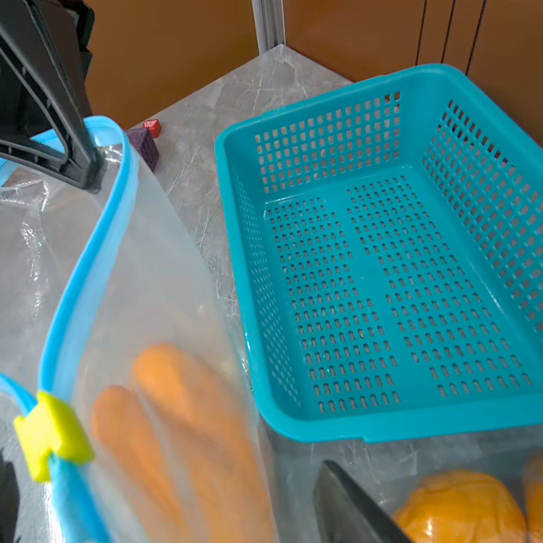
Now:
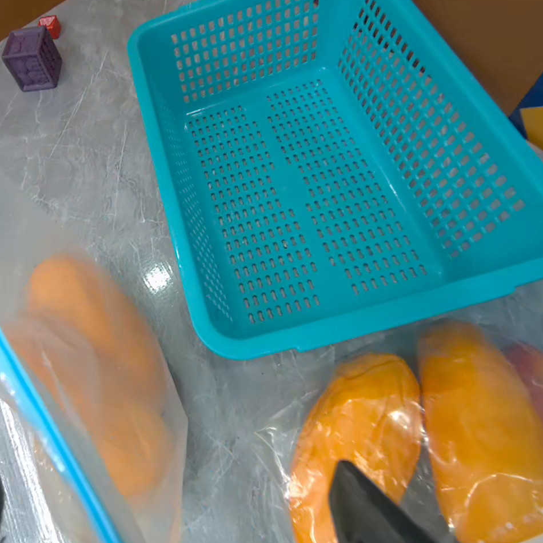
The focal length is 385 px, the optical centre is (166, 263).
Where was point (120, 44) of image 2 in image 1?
[210, 142]
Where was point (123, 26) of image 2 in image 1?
[215, 128]
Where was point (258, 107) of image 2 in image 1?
[337, 200]
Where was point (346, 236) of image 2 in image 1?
[431, 333]
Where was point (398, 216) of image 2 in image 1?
[493, 317]
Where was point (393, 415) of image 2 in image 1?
out of view
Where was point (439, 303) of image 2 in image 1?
[536, 413]
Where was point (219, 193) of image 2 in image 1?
[294, 277]
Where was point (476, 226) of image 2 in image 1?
out of view
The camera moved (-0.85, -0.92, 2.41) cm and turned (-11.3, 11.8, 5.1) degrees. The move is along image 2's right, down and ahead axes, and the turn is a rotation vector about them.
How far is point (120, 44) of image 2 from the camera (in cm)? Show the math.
In image 1: (210, 142)
Lens distortion: small, but non-square pixels can throw off triangulation
Depth by eye ≈ 57.0 cm
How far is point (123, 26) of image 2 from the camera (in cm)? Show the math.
In image 1: (215, 128)
Lens distortion: small, but non-square pixels can throw off triangulation
Depth by eye ≈ 58.5 cm
